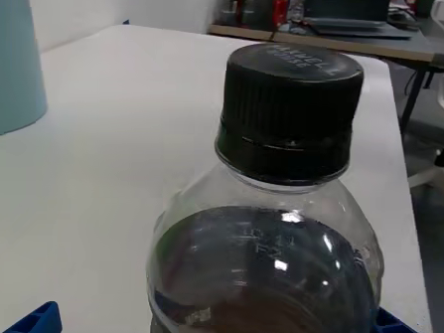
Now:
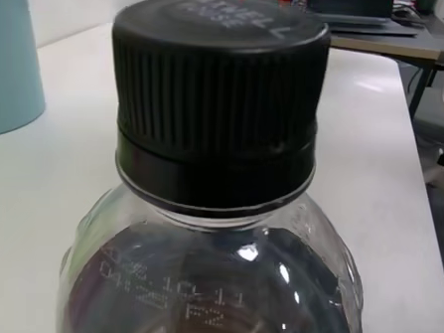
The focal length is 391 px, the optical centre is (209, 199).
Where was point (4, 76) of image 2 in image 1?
[8, 78]
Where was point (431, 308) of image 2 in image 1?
[411, 294]
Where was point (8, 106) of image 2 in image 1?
[12, 107]
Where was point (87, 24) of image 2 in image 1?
[87, 28]
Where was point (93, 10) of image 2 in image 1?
[93, 15]
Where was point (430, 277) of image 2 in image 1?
[411, 266]
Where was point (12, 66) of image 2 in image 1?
[16, 68]
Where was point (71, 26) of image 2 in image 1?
[71, 30]
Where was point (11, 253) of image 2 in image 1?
[16, 244]
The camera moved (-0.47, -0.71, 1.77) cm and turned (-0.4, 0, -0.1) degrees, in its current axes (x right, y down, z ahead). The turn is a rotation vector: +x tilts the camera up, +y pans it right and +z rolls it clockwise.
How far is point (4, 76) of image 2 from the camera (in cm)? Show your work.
In image 1: (8, 78)
Lens distortion: small
Corrected for the turn = (8, 78) rotated by (0.4, 0, 0.1) degrees = (8, 75)
Parallax in x = 8 - 4 = 4 px, too small to triangulate
Estimated depth ~ 39.4 cm
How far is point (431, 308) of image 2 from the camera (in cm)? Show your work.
In image 1: (411, 294)
Lens distortion: small
Corrected for the turn = (411, 294) rotated by (0.4, 0, 0.1) degrees = (410, 291)
Parallax in x = 410 - 431 = -21 px
Pixels from centre = 410 - 209 = 201 px
Depth = (focal length * move right - pixels from centre * move ahead) / parallax = (391 * (-0.47) - 201 * 1.77) / (-21) = (-183.77 - 355.77) / (-21) = -539.54 / (-21) = 25.7 cm
